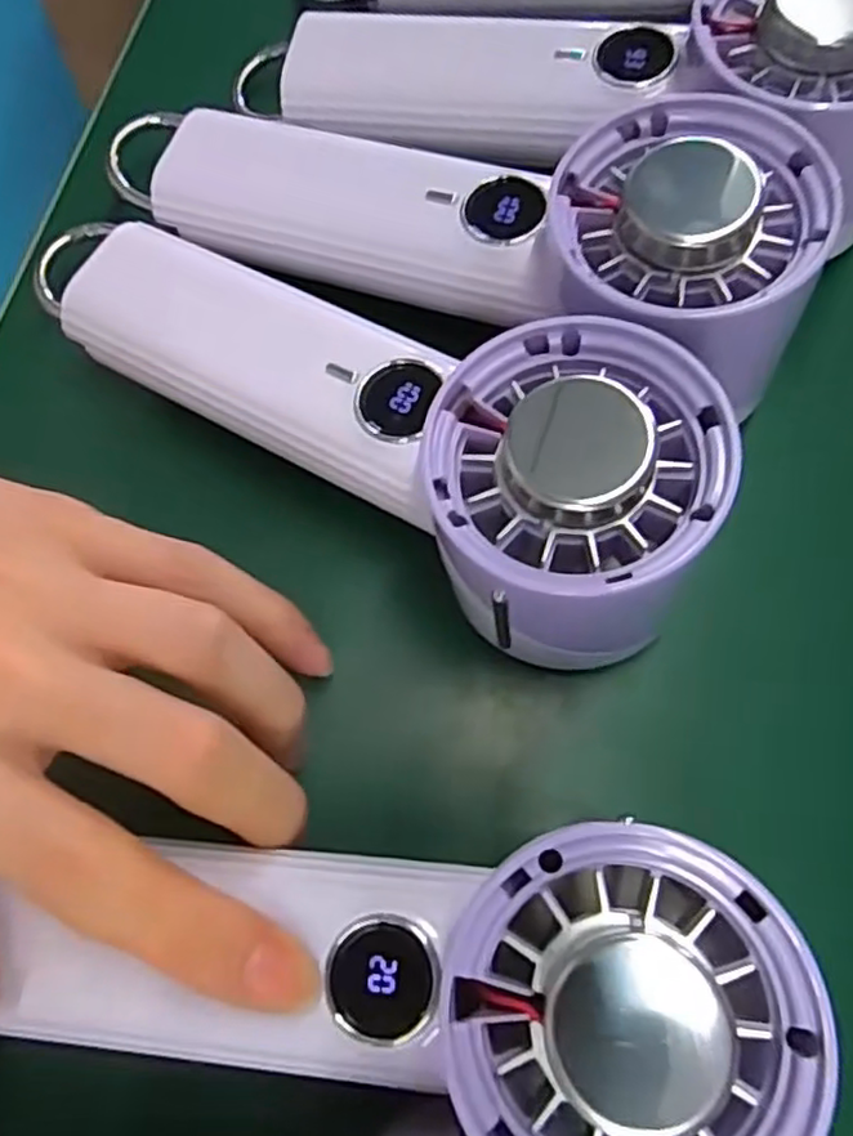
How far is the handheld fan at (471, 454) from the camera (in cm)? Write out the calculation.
Edges: (74, 227), (648, 643)
True size: about 18.0 cm
Size in the image = sqrt((648 - 74)^2 + (643 - 227)^2) = 709 px
Focal length: about 820 px
Depth = focal length * true size / size in the image = 820 * 18.0 / 709 = 20.8 cm
